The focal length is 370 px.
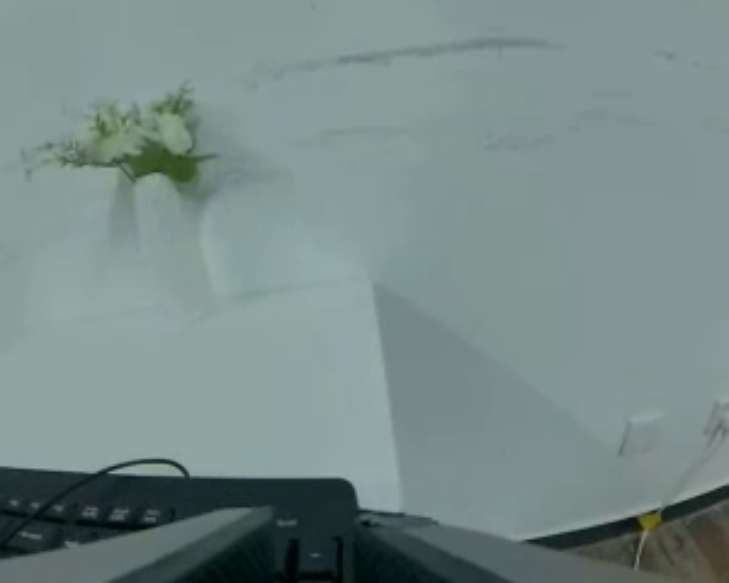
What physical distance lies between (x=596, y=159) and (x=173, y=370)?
0.641 metres

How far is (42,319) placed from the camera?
1.810ft

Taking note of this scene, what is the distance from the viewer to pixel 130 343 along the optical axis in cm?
43.3

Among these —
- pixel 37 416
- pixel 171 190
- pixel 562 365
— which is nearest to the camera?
pixel 37 416

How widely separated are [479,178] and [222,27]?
0.419 meters

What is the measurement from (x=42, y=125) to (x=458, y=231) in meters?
0.696

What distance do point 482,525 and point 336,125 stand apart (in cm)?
83.1

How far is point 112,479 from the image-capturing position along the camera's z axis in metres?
0.158

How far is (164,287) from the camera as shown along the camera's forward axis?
44.1 centimetres

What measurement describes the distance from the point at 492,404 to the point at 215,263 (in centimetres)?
52.3

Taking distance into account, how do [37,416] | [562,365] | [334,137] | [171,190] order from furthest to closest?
[562,365] > [334,137] > [171,190] > [37,416]

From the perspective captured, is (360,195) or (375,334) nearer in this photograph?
(375,334)

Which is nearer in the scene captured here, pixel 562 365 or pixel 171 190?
pixel 171 190

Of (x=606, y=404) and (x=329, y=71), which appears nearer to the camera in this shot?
(x=329, y=71)

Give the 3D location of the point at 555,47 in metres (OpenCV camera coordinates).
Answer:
(0.279, -0.351, 0.466)

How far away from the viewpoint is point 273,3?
0.437 meters

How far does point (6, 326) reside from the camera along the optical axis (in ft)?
1.814

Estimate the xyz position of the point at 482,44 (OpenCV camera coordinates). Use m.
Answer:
(0.169, -0.341, 0.465)

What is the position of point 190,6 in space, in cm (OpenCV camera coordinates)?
(-23.2, -42.0, 42.8)

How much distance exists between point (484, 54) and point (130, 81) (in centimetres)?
51.0

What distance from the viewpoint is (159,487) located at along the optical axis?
0.151 metres

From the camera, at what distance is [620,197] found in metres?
0.527

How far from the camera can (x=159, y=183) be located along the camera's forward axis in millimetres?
412
